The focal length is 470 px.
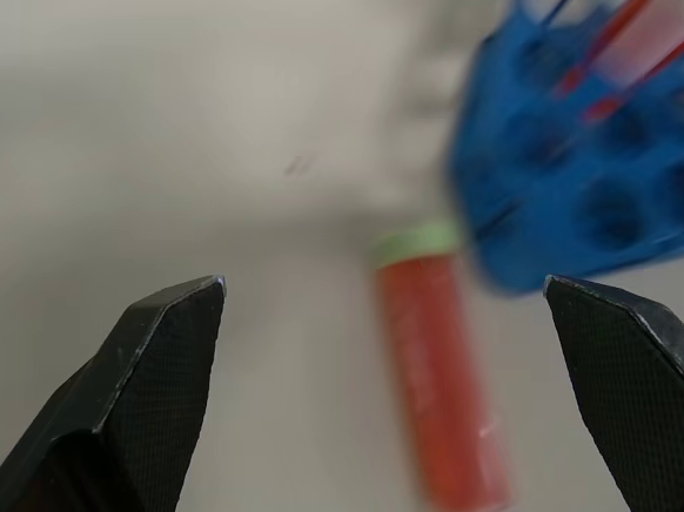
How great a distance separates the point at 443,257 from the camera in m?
0.176

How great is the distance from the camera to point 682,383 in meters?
0.061

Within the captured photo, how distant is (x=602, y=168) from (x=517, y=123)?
0.117 ft

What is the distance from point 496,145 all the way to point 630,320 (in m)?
0.111

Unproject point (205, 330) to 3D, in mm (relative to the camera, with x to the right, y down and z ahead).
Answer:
(-26, 14, 88)

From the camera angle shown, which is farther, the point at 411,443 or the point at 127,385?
the point at 411,443

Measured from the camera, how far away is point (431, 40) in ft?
0.735

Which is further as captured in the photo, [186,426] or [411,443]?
[411,443]

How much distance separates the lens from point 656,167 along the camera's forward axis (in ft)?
0.570

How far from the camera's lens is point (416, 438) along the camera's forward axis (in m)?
0.164

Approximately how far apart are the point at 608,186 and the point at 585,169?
0.033ft

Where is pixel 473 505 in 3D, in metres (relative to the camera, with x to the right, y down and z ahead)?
(0.044, 0.084, 0.155)

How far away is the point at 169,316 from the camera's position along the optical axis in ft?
0.241

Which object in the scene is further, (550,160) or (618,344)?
(550,160)

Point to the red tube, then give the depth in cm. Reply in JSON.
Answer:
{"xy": [443, 392], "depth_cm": 16.2}

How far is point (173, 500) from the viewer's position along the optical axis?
0.071m

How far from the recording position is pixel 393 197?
201 mm

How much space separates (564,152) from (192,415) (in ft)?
0.515
